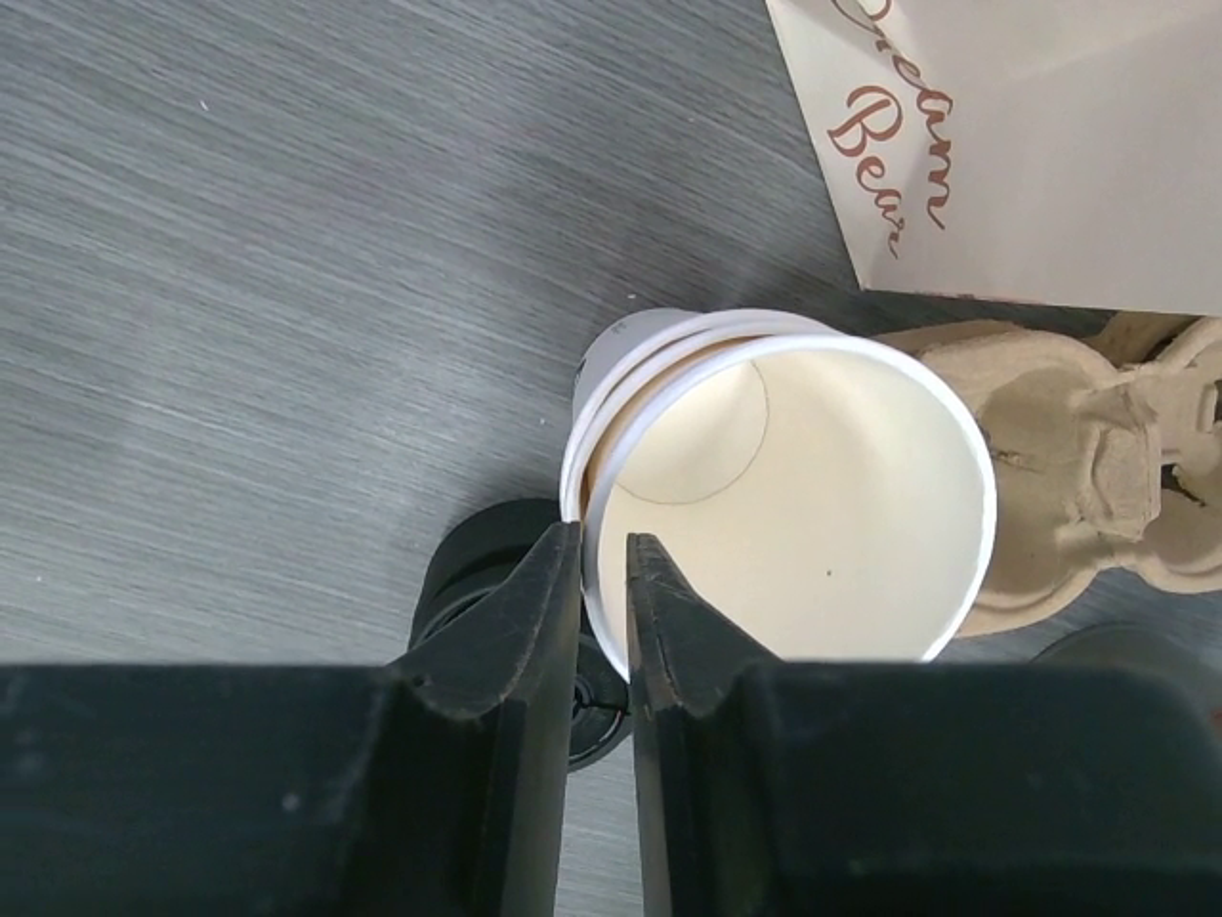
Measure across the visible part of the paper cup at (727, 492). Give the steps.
True size: about 8.9 cm
Edges: (562, 502), (991, 477)
Size in the image = sqrt((991 - 562)^2 + (502 - 477)^2) = 430 px
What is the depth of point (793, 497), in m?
0.216
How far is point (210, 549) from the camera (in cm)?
28.5
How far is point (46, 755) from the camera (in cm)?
3.2
